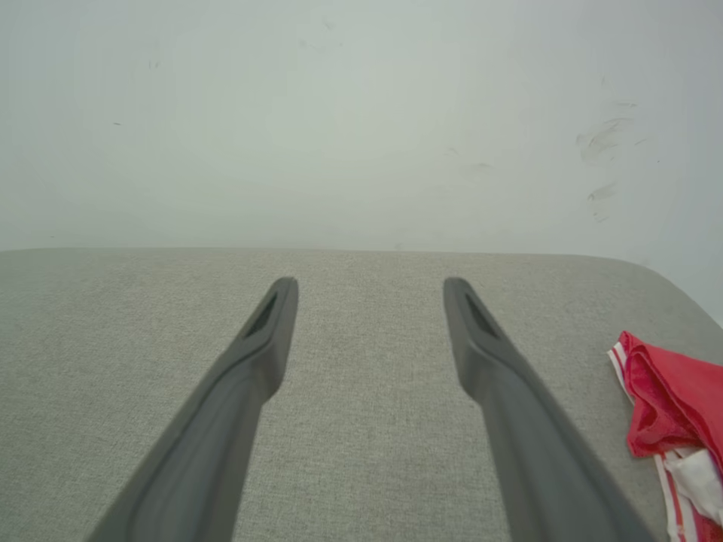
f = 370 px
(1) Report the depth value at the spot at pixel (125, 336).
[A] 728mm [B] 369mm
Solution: B
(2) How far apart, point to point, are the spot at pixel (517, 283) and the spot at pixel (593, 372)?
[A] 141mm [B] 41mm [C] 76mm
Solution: A
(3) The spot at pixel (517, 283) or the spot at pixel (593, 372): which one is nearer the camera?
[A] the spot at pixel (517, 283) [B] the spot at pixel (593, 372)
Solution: B
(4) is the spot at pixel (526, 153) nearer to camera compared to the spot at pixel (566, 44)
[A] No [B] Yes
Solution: A
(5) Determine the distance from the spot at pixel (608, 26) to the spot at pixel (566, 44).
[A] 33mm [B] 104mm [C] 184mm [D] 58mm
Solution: D
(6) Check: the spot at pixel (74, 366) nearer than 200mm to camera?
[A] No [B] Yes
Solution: A
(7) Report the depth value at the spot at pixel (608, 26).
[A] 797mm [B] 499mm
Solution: B
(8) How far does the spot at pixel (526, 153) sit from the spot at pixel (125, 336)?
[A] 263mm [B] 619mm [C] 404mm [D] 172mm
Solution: B
